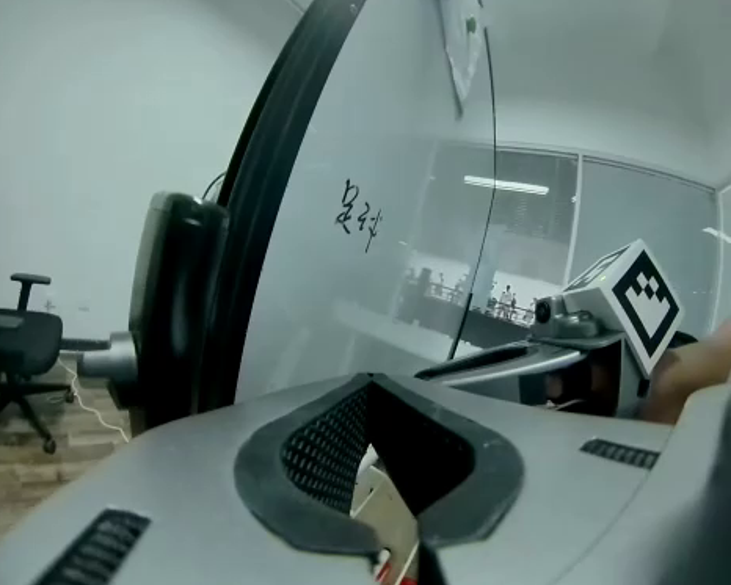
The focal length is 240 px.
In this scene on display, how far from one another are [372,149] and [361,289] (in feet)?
0.30

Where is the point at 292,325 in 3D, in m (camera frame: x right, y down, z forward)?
(-0.035, 0.016, 0.113)

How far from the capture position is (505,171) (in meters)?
1.56

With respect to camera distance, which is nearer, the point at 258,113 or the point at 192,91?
the point at 258,113

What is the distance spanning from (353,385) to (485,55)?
0.65 meters

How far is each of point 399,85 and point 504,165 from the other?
2.01 meters

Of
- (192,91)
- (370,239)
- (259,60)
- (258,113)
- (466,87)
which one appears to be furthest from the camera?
(259,60)

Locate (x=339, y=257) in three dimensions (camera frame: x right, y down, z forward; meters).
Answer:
(-0.014, -0.019, 0.129)

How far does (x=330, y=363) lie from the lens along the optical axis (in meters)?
0.16

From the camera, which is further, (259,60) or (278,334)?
(259,60)

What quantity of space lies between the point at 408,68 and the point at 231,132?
6.035 ft

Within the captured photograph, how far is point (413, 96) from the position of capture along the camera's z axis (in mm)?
141

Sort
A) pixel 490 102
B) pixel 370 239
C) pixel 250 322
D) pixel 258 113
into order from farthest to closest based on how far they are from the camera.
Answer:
1. pixel 490 102
2. pixel 370 239
3. pixel 250 322
4. pixel 258 113

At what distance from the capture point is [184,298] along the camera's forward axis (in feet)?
0.18

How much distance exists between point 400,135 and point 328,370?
171 millimetres

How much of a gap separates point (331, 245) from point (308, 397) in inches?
2.86

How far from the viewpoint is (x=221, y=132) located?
126.7 centimetres

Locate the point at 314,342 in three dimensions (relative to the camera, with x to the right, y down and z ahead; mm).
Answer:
(-29, 29, 133)

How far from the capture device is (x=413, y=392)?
3.74 inches

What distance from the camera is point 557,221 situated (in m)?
1.39

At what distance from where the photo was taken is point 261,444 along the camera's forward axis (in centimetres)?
5.7

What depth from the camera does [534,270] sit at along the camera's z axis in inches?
59.15

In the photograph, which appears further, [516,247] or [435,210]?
[516,247]
